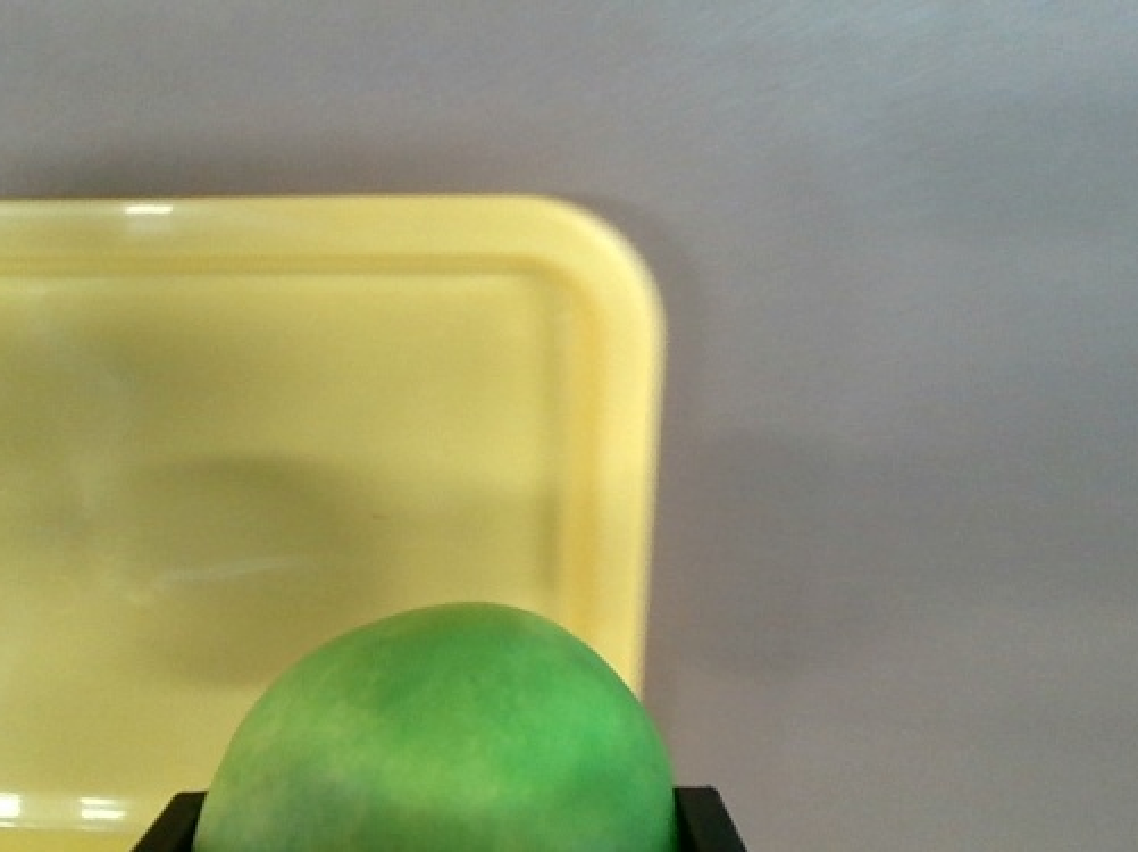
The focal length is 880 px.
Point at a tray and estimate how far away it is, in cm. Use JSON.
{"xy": [123, 450], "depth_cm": 27.3}
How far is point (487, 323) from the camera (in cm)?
24.6
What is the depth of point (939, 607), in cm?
28.4
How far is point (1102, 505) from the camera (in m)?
0.265
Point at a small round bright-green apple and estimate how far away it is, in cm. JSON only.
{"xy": [437, 841], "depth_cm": 12.4}
